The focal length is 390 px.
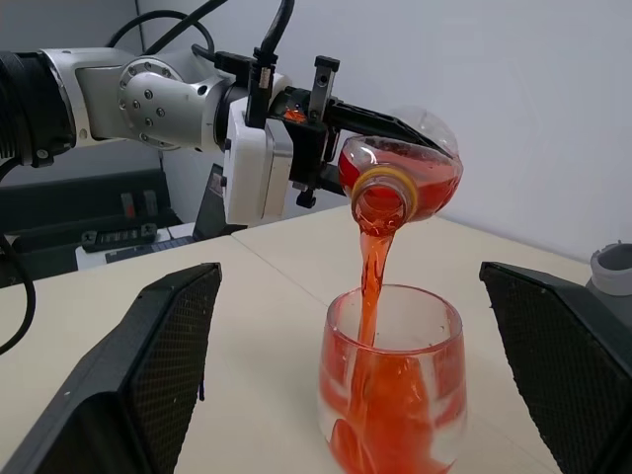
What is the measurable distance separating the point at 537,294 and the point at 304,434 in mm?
270

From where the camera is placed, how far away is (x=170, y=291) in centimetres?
7.4

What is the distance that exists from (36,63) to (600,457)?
304mm

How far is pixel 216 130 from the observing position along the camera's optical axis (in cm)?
24.8

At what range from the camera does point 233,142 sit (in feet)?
0.621

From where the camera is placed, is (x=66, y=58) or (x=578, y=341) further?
(x=66, y=58)

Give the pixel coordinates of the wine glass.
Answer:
(392, 394)

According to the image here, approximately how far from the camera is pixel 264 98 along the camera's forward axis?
0.637 ft

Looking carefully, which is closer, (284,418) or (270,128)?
(270,128)

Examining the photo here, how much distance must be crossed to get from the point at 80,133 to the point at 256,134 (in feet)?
0.474

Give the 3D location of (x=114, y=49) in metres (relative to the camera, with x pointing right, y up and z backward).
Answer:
(-0.132, 0.125, -0.254)

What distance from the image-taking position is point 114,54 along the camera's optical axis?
250mm

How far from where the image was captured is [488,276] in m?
0.098

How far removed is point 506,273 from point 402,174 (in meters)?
0.105

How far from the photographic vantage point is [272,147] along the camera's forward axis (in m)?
0.187

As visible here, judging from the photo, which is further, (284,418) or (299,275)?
(299,275)

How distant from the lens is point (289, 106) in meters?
0.227

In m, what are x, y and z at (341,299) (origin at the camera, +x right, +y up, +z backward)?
(0.019, -0.041, -0.263)

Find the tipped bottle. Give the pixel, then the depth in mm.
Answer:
(400,167), 188 mm
